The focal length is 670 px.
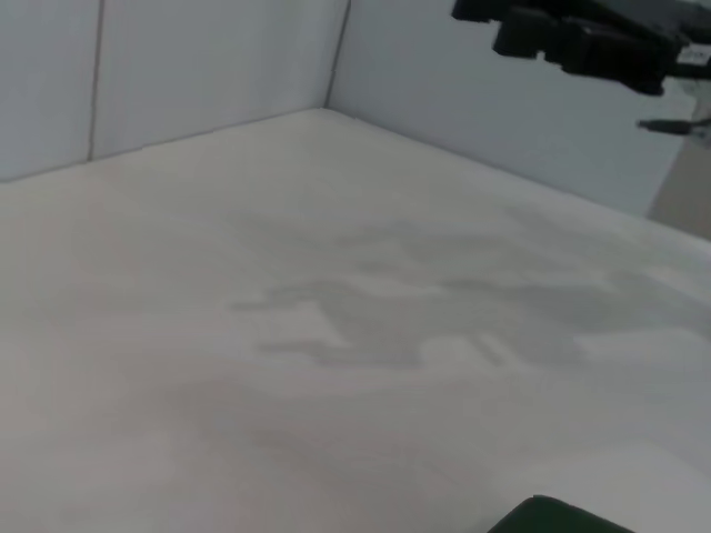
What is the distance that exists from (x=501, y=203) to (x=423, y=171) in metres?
0.093

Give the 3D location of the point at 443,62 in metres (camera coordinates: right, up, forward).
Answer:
(0.108, 0.235, 0.769)

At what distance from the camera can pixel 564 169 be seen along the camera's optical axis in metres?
0.762

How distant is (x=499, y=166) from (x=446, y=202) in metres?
0.156

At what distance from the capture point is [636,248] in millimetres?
704

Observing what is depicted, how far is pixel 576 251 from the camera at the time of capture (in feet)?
2.126

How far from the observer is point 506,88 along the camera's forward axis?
753mm

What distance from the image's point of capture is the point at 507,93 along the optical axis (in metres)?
0.755

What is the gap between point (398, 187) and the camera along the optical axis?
67.8 centimetres

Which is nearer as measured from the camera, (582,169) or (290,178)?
(290,178)

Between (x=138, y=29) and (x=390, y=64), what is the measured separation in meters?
0.343

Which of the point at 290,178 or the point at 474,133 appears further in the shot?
the point at 474,133

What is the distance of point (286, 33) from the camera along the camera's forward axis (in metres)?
0.713

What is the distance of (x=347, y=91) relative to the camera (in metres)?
0.830

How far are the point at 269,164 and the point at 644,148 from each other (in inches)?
15.65

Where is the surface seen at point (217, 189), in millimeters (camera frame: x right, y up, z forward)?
(-108, 67, 560)

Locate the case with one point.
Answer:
(561, 518)

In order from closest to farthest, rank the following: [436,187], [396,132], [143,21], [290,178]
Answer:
[143,21]
[290,178]
[436,187]
[396,132]
